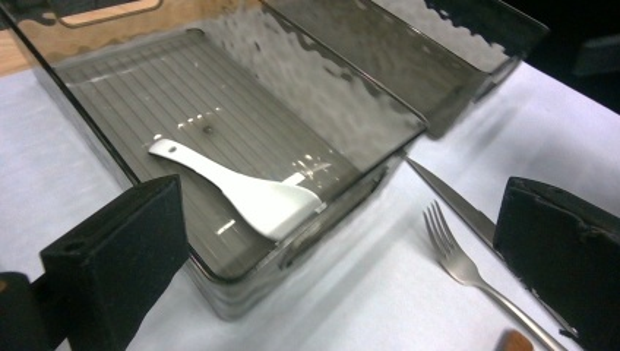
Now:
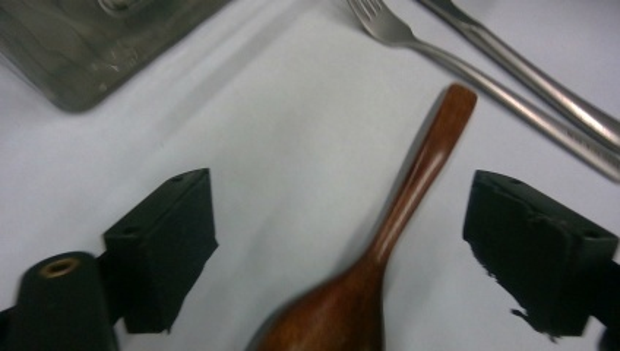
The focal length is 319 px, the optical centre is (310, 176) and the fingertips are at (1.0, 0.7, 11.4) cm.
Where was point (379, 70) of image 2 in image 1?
[453, 307]
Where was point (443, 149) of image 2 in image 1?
out of view
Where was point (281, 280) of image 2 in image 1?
out of view
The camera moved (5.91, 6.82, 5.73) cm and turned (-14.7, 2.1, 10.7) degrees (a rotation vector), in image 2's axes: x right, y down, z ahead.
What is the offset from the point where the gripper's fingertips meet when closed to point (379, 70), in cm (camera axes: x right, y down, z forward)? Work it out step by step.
In image 1: (453, 307)
Lens distortion: small
With the camera's turn undone = (453, 307) rotated by (14.7, -2.1, -10.7) degrees = (444, 193)
Parallax in y = 193 − 70 = 123 px
Pixels from centre = 193 − 176 = 17 px
Depth = (focal length × move down − pixels from centre × move ahead) ÷ parallax = (319 × 6.82 − 17 × 5.73) ÷ 123 = (2175.58 − 97.41) ÷ 123 = 2078.17 ÷ 123 = 16.9 cm
Right of the camera = (x − centre x) × depth ÷ focal length = (379 − 310) × 16.9 ÷ 319 = 3.7 cm
Down from the camera = (y − centre y) × depth ÷ focal length = (70 − 176) × 16.9 ÷ 319 = -5.6 cm
Offset = (right, down, depth) − fingertips = (3.7, -5.6, 16.9) − (1.0, 0.7, 11.4) = (2.7, -6.3, 5.5) cm
Would closing now pinch that exact spot? no
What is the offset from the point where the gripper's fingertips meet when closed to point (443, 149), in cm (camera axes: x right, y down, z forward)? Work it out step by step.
In image 1: out of view, so can't triangulate
Depth by eye ≈ 14.5 cm
Right of the camera = (x − centre x) × depth ÷ focal length = (443 − 310) × 14.5 ÷ 319 = 6.0 cm
Down from the camera = (y − centre y) × depth ÷ focal length = (149 − 176) × 14.5 ÷ 319 = -1.2 cm
Offset = (right, down, depth) − fingertips = (6.0, -1.2, 14.5) − (1.0, 0.7, 11.4) = (5.0, -1.9, 3.1) cm
Would closing now pinch that exact spot? no
